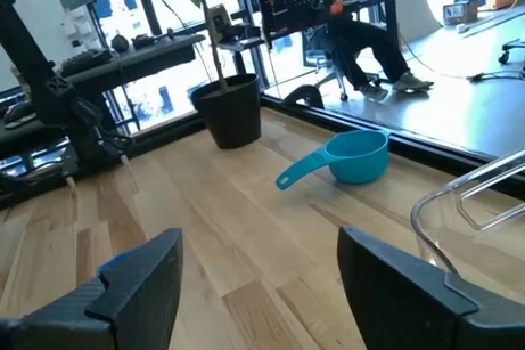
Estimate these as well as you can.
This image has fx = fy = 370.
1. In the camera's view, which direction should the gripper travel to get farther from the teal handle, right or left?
Left
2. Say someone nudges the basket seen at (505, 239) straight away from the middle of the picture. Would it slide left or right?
Right
